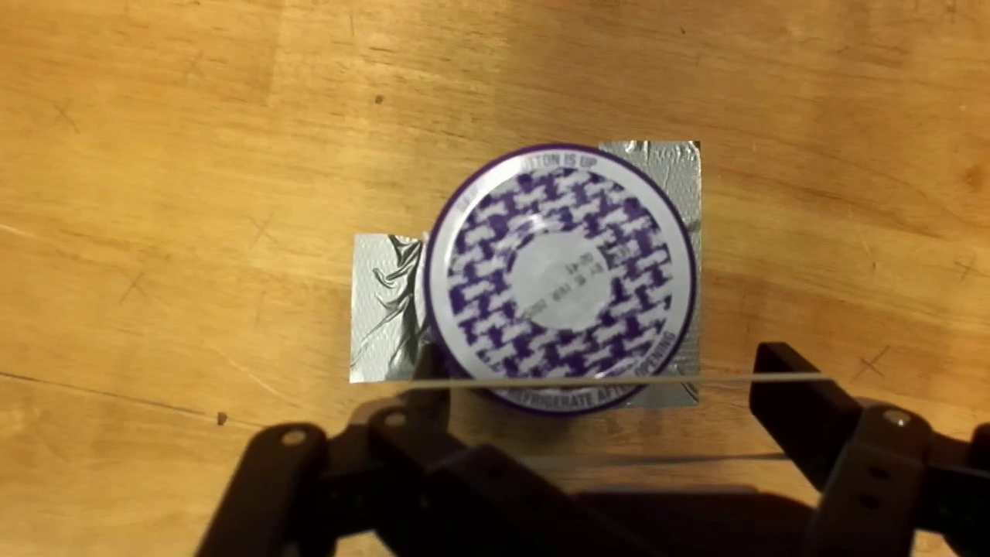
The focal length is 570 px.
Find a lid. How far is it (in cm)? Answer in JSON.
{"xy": [561, 256], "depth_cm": 13.3}
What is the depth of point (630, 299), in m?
0.133
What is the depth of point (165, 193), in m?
0.265
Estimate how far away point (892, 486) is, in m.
0.087
